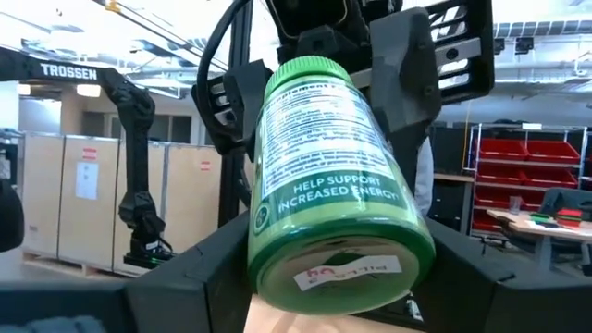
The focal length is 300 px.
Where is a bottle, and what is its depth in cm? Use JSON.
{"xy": [342, 252], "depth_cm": 7.4}
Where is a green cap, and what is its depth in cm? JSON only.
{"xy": [309, 65], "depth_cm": 12.9}
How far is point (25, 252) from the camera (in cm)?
259.2
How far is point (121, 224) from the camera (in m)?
2.319
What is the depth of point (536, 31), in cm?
320.8
